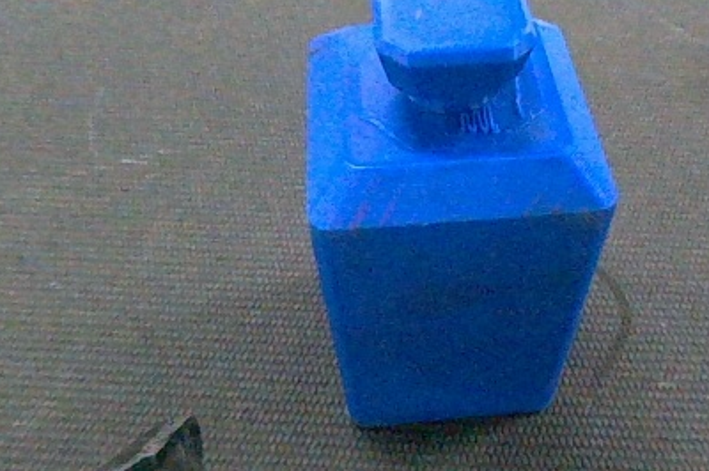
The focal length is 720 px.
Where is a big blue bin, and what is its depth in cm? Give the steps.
Pixel: (461, 193)
Edges: (306, 204), (610, 177)
Span in pixels = sqrt((610 - 306)**2 + (204 - 177)**2) = 305 px
Physical span ~ 4.5 cm
Depth = focal length * physical span / span in pixels = 720 * 4.5 / 305 = 10.6 cm
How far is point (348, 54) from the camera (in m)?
0.117
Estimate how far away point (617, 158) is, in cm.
21.5
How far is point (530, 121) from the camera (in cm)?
10.6
